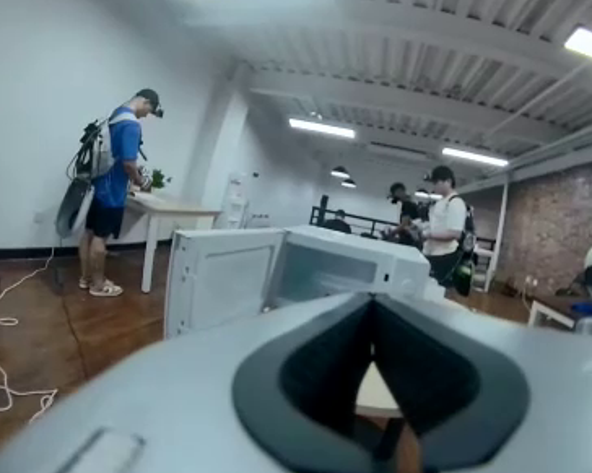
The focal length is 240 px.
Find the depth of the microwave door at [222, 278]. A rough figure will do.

The microwave door at [222, 278] sits about 0.5 m away.

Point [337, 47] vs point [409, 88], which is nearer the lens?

point [337, 47]

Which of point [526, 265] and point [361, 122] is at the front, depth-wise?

Should be point [526, 265].

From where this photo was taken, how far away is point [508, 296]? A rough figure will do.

Close to 3.3 m.

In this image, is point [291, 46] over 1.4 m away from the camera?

yes

